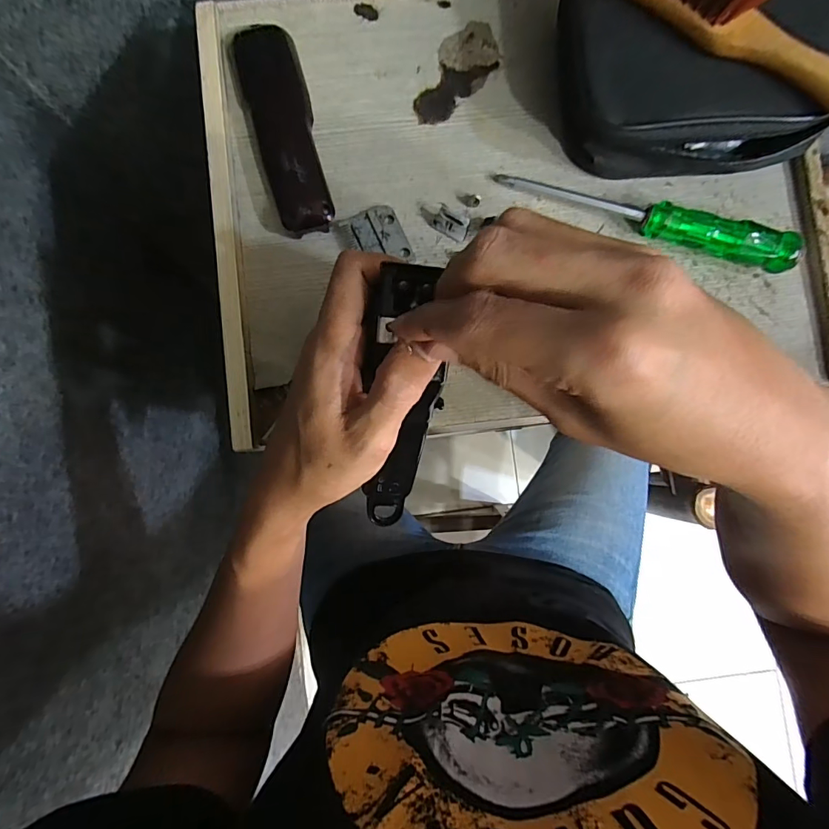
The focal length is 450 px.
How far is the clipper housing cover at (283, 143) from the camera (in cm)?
29.3
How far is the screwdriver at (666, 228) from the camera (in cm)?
28.6
